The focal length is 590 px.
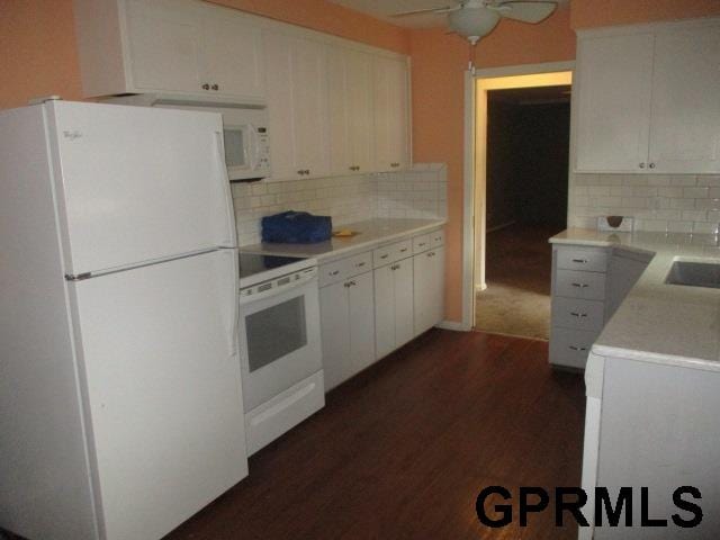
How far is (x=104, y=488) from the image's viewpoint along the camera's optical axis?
2182mm

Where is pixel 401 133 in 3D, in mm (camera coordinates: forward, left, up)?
(5105, -355, 1180)

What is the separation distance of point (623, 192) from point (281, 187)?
2484mm

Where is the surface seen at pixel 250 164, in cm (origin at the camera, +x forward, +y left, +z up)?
(331, 61, 59)

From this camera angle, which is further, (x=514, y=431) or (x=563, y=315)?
(x=563, y=315)

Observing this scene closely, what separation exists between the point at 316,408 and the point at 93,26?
237 cm

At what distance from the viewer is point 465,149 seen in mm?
4992

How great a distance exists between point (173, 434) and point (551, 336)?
9.16 ft

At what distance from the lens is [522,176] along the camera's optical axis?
1212cm

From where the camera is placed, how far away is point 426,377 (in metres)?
4.22

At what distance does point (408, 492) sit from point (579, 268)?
203cm

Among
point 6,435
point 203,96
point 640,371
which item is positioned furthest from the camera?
point 203,96

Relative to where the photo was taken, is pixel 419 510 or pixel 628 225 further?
pixel 628 225

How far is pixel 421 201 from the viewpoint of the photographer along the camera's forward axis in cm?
526

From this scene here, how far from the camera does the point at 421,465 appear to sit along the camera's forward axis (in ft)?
9.99

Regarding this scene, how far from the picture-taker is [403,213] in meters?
5.36

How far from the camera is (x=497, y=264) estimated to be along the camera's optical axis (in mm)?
7902

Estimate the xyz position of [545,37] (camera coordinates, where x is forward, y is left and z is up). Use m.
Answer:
(4.53, -1.42, 1.78)

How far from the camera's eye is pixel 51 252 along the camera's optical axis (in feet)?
6.73

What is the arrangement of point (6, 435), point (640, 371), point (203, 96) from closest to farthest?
point (640, 371) < point (6, 435) < point (203, 96)

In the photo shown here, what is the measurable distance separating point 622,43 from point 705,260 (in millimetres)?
1583

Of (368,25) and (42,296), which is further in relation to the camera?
(368,25)

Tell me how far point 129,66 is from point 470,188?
10.1ft
